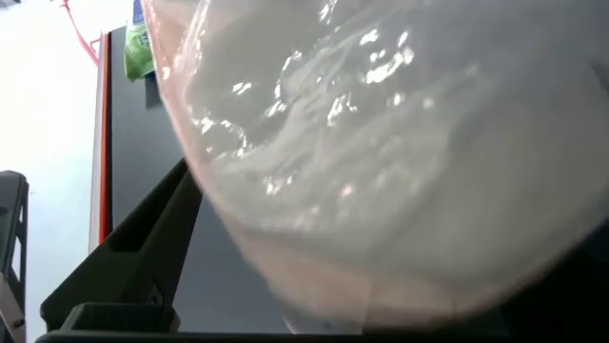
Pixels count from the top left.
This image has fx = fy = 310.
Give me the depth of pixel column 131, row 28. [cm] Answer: 39 cm, roughly.
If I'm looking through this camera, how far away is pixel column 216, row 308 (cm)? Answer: Approximately 22 cm.
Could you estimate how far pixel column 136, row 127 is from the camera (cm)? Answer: Close to 35 cm.
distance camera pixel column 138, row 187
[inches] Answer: Its depth is about 12 in.
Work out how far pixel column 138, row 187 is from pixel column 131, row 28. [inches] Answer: About 9 in, straight-line.
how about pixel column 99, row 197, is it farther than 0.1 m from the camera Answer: Yes
